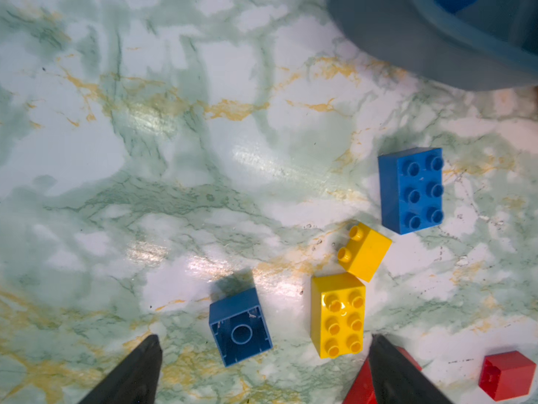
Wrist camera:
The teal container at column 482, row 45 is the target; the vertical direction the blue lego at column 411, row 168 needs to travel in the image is up.
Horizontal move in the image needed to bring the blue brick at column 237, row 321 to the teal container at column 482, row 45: right.
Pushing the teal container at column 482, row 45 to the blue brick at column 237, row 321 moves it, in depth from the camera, farther
